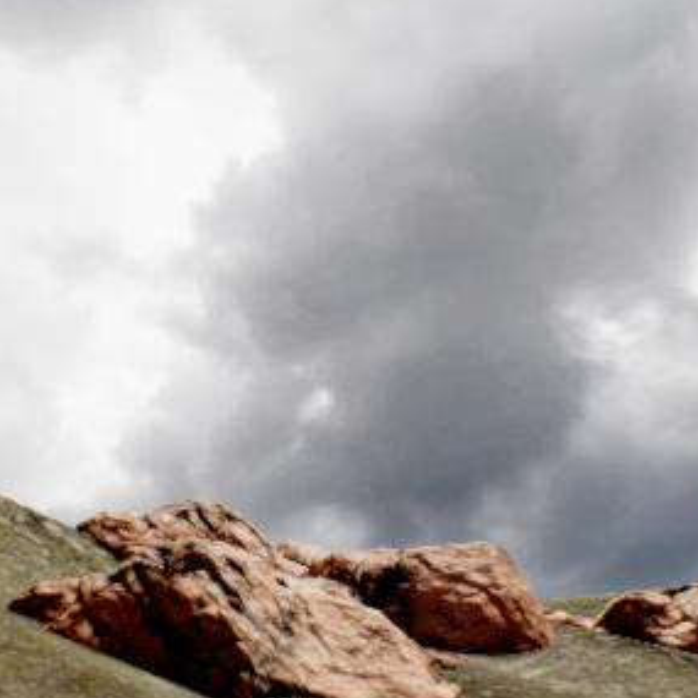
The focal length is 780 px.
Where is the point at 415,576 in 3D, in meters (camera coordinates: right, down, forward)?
(3.05, 11.84, 40.66)

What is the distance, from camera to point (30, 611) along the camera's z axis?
31894 millimetres

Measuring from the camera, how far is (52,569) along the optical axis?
45.5 meters

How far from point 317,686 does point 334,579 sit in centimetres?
964

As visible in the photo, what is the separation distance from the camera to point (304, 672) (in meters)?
31.1

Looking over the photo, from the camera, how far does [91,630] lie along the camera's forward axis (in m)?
30.2

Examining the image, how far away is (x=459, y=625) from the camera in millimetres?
37623

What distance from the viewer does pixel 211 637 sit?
1192 inches

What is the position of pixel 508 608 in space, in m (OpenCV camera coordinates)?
(7.25, 12.56, 38.46)

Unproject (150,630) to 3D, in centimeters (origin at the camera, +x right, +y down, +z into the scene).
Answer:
(-814, 1143, 3043)

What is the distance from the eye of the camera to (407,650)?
111ft

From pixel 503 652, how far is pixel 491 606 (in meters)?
2.34

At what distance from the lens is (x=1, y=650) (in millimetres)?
26147

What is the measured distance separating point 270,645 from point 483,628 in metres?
11.4

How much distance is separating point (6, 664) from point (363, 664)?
47.3ft

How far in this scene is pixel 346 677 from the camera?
1238 inches
